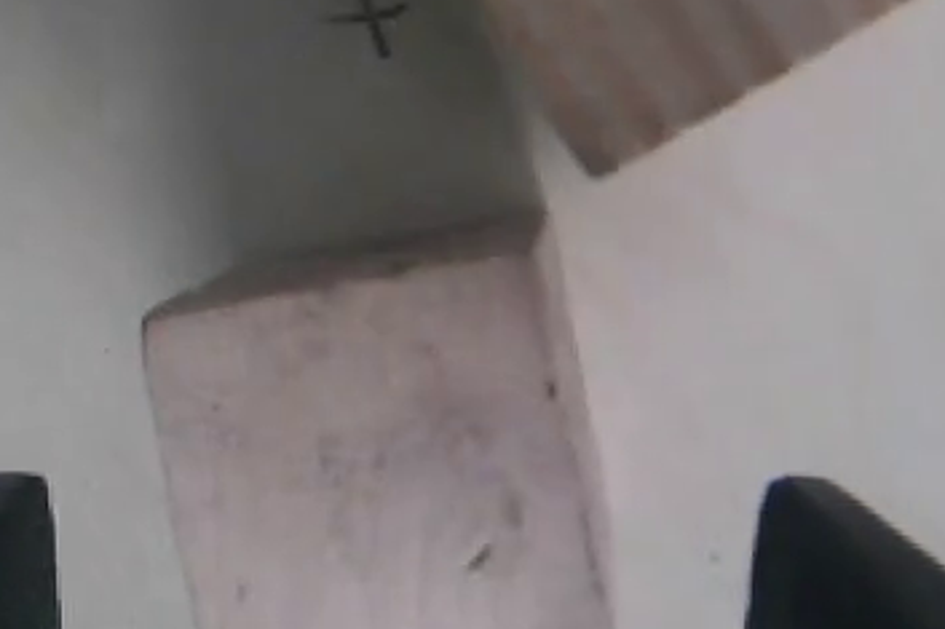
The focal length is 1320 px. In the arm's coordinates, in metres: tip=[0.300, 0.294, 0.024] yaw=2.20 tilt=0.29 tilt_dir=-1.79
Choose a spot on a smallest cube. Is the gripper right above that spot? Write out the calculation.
Smallest cube: pixel (378, 475)
Spot straight below the gripper: (397, 548)
Error right in the image ~ -0.002 m
Error up in the image ~ 0.006 m
Image right, in the arm's axes = (cos(yaw), sin(yaw)) = (cos(2.20), sin(2.20)) = (-0.589, 0.808)
Image up, in the arm's axes = (-sin(yaw), cos(yaw)) = (-0.808, -0.589)
Move = error right * image right + error up * image up = -0.002 * (-0.589, 0.808) + 0.006 * (-0.808, -0.589) = (-0.004, -0.005) m
Goal = tip + move = (0.300, 0.294) + (-0.004, -0.005) = (0.296, 0.289) m
Length of the move = sqrt((-0.004)**2 + (-0.005)**2) = 0.006 m
Lined up (within 0.02 m)? 0.006 < 0.02, so yes
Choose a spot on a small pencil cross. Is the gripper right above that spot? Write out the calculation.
Small pencil cross: pixel (373, 17)
Spot straight below the gripper: (397, 548)
Error right in the image ~ -0.012 m
Error up in the image ~ 0.048 m
Image right, in the arm's axes = (cos(yaw), sin(yaw)) = (cos(2.20), sin(2.20)) = (-0.589, 0.808)
Image up, in the arm's axes = (-sin(yaw), cos(yaw)) = (-0.808, -0.589)
Move = error right * image right + error up * image up = -0.012 * (-0.589, 0.808) + 0.048 * (-0.808, -0.589) = (-0.032, -0.038) m
Goal = tip + move = (0.300, 0.294) + (-0.032, -0.038) = (0.268, 0.256) m
Length of the move = sqrt((-0.032)**2 + (-0.038)**2) = 0.050 m
Lined up (within 0.02 m)? 0.050 >= 0.02, so no
